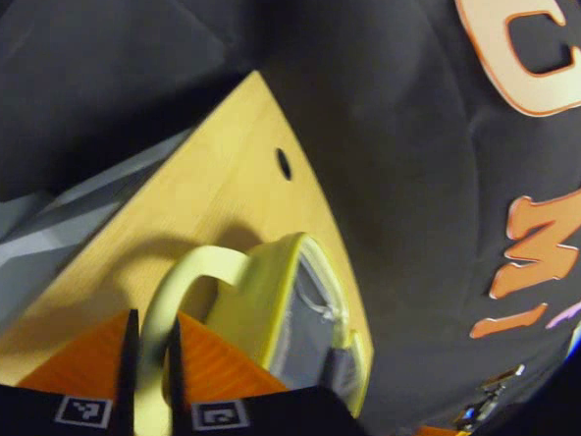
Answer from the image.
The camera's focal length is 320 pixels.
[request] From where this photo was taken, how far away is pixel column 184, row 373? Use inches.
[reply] 3.6
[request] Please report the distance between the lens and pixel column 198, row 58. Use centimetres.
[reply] 48.7
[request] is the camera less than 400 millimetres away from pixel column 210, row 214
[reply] Yes
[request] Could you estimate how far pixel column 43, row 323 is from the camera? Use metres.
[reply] 0.104
